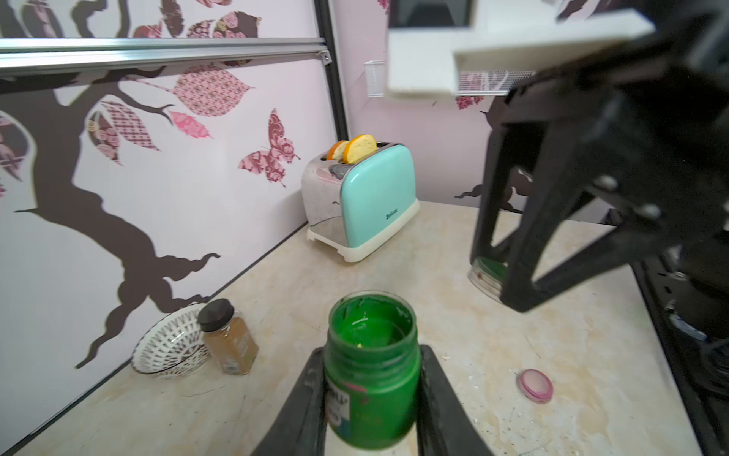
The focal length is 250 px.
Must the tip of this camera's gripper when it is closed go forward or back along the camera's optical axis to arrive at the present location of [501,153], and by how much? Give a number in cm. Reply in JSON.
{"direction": "forward", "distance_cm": 4.6}

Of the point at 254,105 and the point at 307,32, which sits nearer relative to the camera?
the point at 254,105

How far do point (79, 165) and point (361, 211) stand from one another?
0.45 metres

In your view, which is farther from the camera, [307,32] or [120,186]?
[307,32]

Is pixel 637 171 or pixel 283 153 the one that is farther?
pixel 283 153

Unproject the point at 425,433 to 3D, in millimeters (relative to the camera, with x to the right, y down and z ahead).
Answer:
(14, 49, 62)

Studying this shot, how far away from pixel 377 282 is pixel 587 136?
1.459ft

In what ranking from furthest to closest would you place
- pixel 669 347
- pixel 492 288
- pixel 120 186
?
pixel 120 186
pixel 669 347
pixel 492 288

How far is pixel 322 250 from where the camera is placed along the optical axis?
24.44 inches

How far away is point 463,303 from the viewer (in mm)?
434

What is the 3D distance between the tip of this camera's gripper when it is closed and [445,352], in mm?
320

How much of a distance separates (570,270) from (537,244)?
0.88 inches

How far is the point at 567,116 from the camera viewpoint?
9.9cm

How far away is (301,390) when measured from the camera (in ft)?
0.23

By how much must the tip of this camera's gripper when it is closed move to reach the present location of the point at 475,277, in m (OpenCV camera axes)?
(0.060, -0.020, 0.046)

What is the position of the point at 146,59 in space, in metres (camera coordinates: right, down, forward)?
(-0.353, -0.236, 0.406)

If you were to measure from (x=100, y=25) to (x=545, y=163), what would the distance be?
59.8 centimetres

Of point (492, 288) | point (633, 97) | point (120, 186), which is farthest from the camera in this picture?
point (120, 186)

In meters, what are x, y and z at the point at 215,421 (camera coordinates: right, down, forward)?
(-0.197, 0.246, 0.329)

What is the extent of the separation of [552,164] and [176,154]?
0.59 meters

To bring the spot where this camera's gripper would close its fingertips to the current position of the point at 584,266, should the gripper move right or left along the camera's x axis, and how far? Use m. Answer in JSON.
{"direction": "right", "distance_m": 0.094}

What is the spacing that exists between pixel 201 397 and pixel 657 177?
49.5 centimetres

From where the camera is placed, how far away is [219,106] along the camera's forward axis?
1.757 ft

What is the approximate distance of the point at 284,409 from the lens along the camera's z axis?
0.06 metres

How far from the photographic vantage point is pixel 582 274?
11.1 cm

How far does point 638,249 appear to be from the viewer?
0.10 metres

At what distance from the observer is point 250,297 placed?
1.686 feet
